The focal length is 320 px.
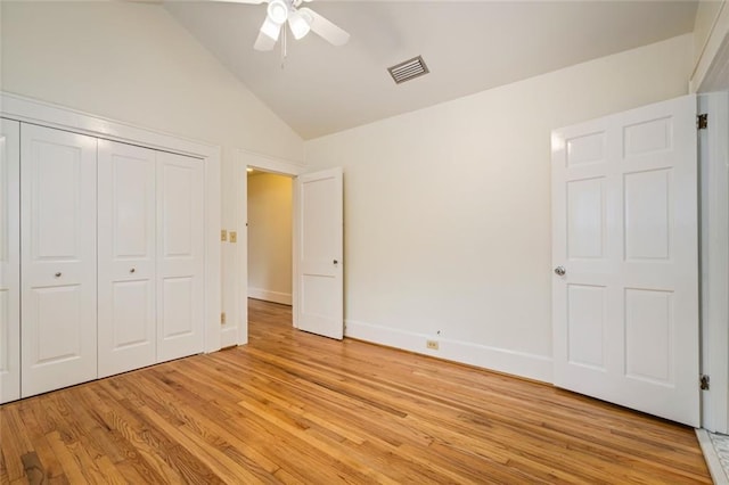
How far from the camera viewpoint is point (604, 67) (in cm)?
252

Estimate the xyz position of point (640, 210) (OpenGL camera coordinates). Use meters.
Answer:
(1.91, 0.22, -2.24)

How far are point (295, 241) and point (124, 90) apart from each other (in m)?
2.42

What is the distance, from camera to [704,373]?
6.72 feet

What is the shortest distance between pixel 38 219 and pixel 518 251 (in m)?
3.91

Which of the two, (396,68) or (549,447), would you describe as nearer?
(549,447)

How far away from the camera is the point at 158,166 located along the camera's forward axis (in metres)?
3.15

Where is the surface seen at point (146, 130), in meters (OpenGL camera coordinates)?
(-2.05, 1.06, -3.04)

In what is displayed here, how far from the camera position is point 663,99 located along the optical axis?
7.59 ft

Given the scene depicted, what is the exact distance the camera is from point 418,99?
338 cm

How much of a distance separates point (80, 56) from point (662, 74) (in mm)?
4532

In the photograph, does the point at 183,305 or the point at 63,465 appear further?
the point at 183,305

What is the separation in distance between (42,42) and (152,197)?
1.35m

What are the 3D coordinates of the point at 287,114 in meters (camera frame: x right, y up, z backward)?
(-0.98, 1.64, -4.12)

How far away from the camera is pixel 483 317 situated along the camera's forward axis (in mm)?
3066

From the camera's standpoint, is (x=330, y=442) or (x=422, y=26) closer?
(x=330, y=442)

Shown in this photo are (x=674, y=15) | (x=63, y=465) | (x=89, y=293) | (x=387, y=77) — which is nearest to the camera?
(x=63, y=465)

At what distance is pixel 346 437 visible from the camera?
194 cm

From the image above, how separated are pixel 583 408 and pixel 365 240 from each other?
260cm

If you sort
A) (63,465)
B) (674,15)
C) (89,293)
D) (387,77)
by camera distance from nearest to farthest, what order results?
(63,465), (674,15), (89,293), (387,77)

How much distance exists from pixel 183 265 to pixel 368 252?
2.02 metres

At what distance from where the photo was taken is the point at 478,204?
309 cm

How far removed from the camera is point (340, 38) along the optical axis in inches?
86.4
